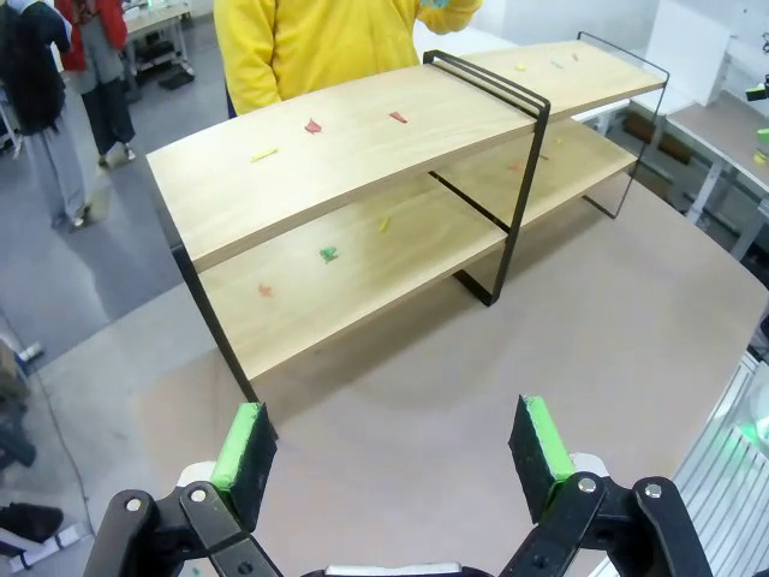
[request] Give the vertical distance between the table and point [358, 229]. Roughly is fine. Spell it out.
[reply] Sixteen centimetres.
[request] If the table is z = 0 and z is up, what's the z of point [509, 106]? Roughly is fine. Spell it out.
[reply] Thirty-four centimetres.
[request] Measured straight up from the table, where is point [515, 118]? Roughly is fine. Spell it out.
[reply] Thirty-four centimetres.
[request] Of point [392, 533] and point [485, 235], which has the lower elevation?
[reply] Point [392, 533].
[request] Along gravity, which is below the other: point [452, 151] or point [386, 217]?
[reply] Point [386, 217].
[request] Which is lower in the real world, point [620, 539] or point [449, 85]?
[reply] Point [449, 85].
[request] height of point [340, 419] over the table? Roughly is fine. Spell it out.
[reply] Zero centimetres.
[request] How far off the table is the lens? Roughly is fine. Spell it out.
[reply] Fifty-seven centimetres.
